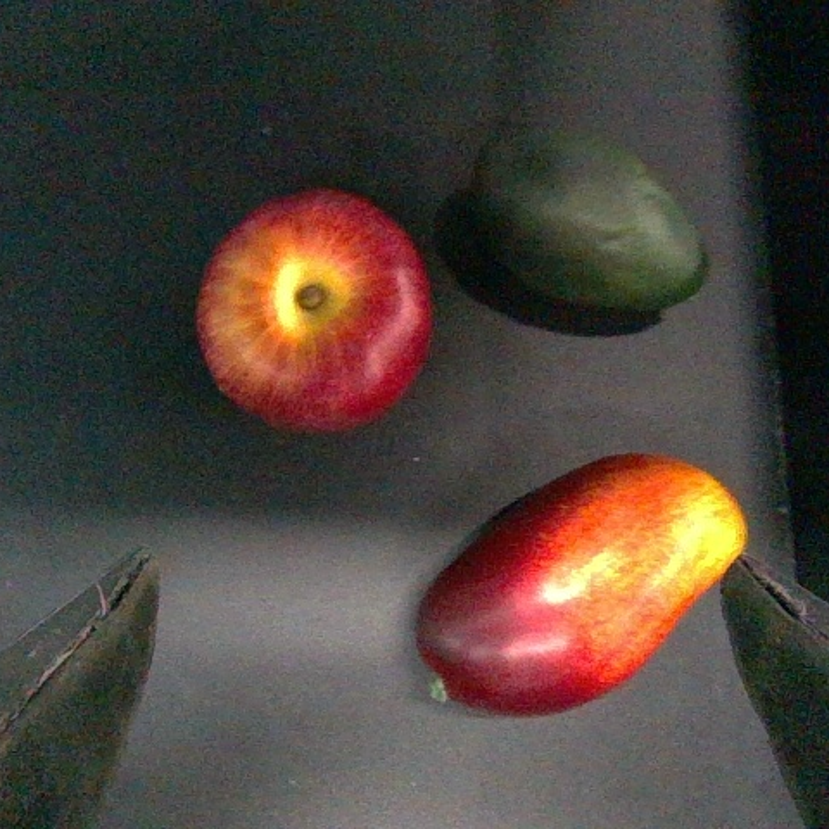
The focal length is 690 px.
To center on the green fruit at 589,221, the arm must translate right.
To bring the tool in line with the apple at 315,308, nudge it left.
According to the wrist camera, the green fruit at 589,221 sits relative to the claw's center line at one centimetre up.
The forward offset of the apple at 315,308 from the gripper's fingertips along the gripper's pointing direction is twelve centimetres.
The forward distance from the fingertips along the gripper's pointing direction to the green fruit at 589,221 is sixteen centimetres.
